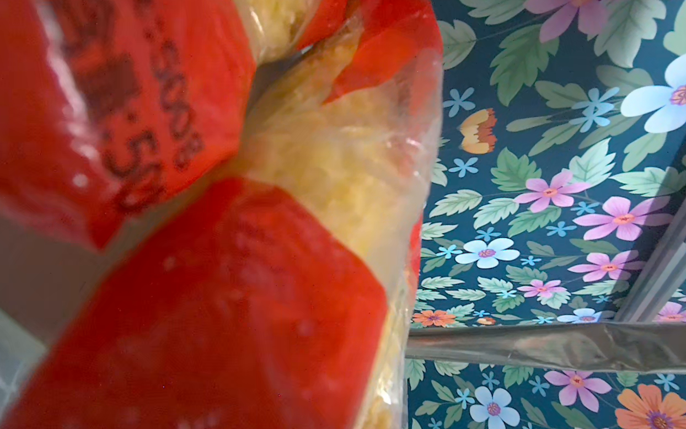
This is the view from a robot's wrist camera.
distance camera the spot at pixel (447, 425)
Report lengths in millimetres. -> 838 millimetres.
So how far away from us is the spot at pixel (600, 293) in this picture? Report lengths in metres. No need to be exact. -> 0.70 metres.
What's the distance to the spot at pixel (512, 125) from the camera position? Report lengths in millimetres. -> 417 millimetres.
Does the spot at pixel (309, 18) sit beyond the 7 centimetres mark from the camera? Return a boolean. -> True
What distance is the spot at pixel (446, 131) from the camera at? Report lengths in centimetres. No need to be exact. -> 42 centimetres.
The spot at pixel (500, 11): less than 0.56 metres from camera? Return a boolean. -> True
